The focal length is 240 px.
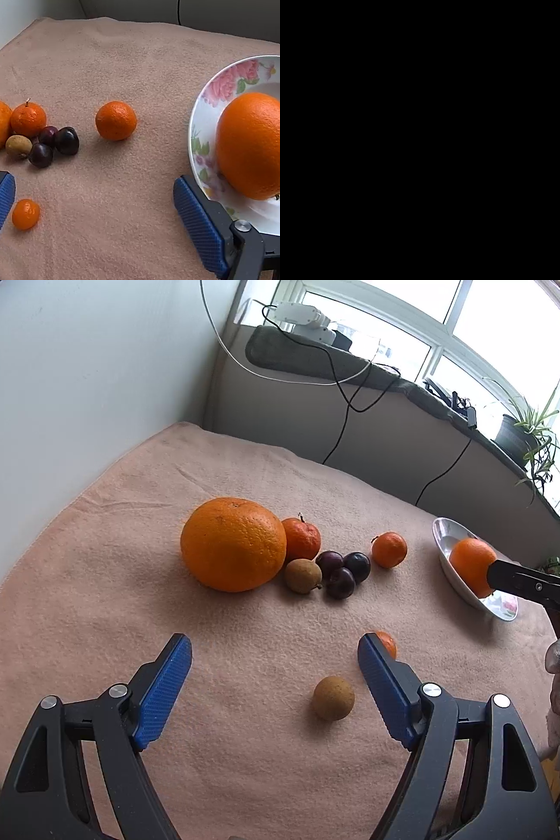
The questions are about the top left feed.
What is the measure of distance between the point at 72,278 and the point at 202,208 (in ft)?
0.422

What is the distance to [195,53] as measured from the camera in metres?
0.270

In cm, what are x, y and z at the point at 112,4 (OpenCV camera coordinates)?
(-5.2, -30.4, 47.1)

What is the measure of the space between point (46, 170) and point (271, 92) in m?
0.234

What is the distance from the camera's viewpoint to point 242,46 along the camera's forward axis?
0.864 ft

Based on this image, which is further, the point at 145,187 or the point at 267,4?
the point at 267,4

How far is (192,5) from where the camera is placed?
39.2cm

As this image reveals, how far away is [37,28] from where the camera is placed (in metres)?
0.389

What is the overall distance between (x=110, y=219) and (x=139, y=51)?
20.3 cm

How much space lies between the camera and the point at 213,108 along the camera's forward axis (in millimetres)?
196

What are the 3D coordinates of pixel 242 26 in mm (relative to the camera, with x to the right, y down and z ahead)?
(202, -201, 379)

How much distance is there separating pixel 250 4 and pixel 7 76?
433mm

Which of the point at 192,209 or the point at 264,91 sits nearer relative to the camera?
the point at 192,209

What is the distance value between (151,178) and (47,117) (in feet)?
0.475

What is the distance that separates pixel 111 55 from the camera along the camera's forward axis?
0.979 ft

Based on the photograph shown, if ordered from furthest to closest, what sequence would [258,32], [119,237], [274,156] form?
[258,32]
[119,237]
[274,156]

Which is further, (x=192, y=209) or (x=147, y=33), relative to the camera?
(x=147, y=33)

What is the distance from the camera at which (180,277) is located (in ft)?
0.487

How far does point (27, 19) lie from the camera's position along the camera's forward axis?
0.396 metres

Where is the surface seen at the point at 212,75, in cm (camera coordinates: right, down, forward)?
(8.1, -6.7, 24.6)

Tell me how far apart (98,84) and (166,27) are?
0.134 meters

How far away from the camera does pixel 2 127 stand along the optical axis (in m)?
0.228

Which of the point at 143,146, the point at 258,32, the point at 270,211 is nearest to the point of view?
the point at 270,211
